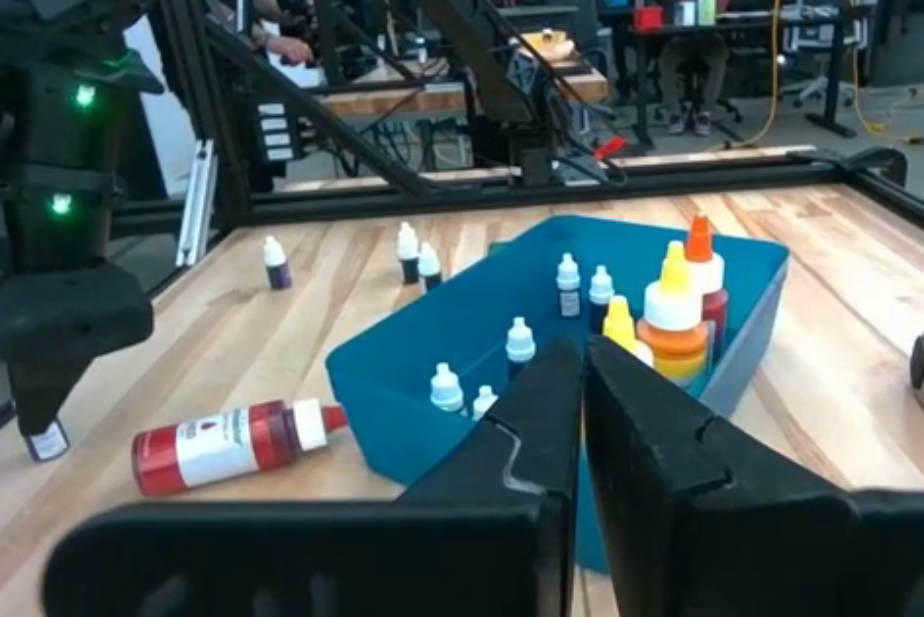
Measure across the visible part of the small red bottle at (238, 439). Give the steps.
Real size ≈ 3.4 cm
Edges: (231, 410), (246, 473)
Size in the image = √((246 − 231)² + (473 − 410)²) = 65 px
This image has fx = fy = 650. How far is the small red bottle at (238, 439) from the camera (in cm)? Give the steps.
Depth = focal length × real size ÷ size in the image = 650 × 3.4 ÷ 65 = 34.0 cm
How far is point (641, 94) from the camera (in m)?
3.605
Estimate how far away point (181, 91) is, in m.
0.701
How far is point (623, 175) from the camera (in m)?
0.770
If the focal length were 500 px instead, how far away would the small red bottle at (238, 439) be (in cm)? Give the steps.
Depth = focal length × real size ÷ size in the image = 500 × 3.4 ÷ 65 = 26.2 cm
